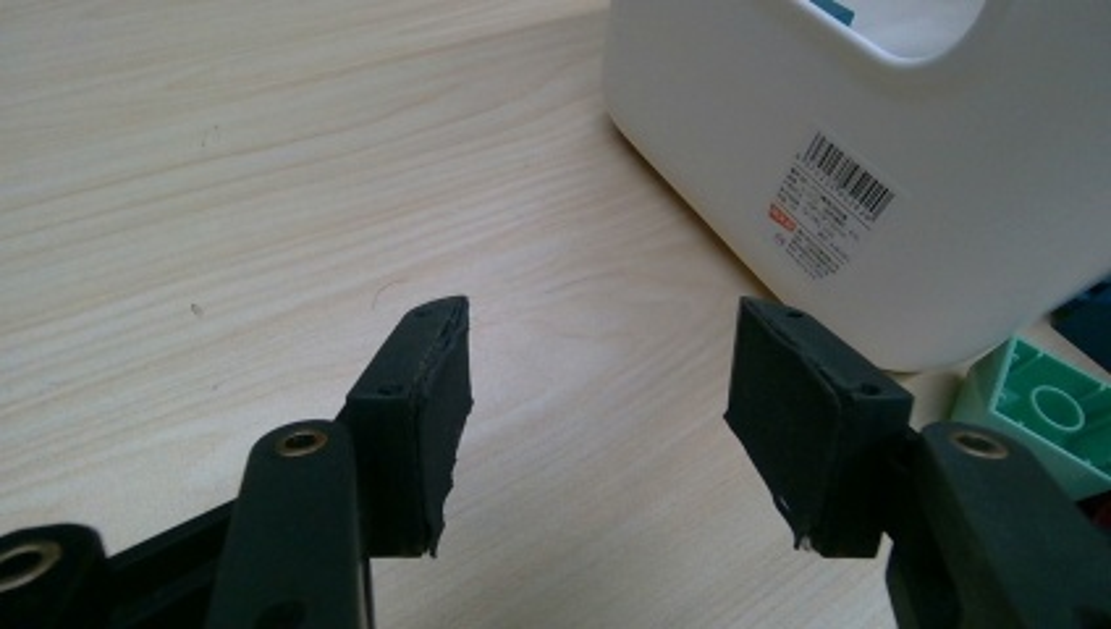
the barcode sticker - width = 1.0 inches
camera depth of the barcode sticker = 5.6 inches
